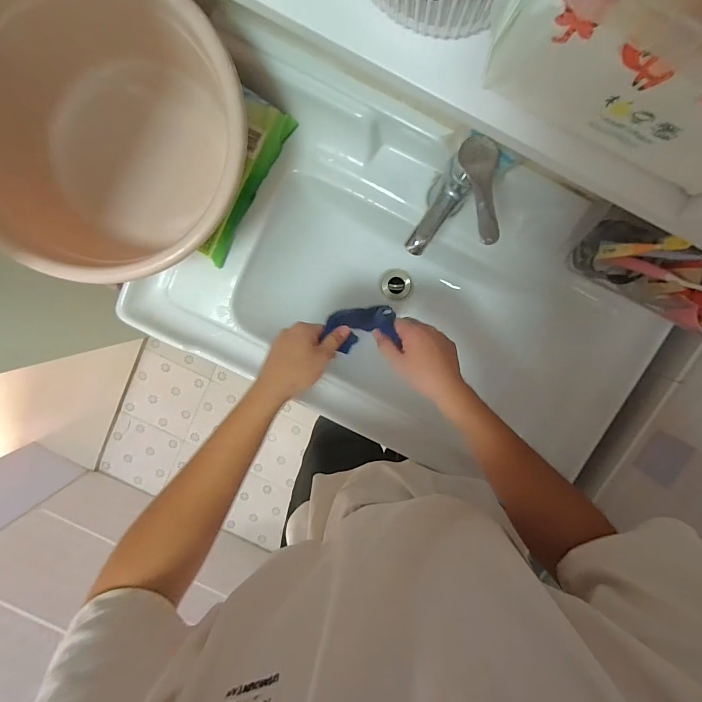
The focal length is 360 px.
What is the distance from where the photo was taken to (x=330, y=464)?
0.853 meters

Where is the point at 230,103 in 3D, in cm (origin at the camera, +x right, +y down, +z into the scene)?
(-13.6, -28.2, 39.9)

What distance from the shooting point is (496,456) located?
1.424ft

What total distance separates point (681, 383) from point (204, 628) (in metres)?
0.661

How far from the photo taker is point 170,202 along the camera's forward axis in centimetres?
57.8

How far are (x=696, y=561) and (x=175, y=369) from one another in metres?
1.549

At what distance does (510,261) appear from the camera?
604 mm

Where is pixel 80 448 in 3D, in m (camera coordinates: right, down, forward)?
(-1.257, 0.451, 1.744)

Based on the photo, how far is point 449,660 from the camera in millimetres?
233

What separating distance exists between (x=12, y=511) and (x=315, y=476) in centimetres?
154.3

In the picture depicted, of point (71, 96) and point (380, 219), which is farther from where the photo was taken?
point (380, 219)

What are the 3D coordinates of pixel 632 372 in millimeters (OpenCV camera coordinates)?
(444, 32, 559)

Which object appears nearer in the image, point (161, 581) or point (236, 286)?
point (161, 581)

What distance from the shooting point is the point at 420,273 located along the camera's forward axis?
712mm

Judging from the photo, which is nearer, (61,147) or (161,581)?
(161,581)

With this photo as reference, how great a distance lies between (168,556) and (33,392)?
5.801 ft

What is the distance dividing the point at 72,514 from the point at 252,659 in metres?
1.574

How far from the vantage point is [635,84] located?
157 mm

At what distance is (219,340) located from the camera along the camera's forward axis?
63.8 cm

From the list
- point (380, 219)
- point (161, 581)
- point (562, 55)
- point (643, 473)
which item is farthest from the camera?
point (380, 219)

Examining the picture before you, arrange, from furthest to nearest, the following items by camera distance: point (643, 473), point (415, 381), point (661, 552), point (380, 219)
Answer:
1. point (380, 219)
2. point (643, 473)
3. point (415, 381)
4. point (661, 552)

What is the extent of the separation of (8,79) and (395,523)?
70.1 cm

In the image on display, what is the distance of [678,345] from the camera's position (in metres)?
0.532
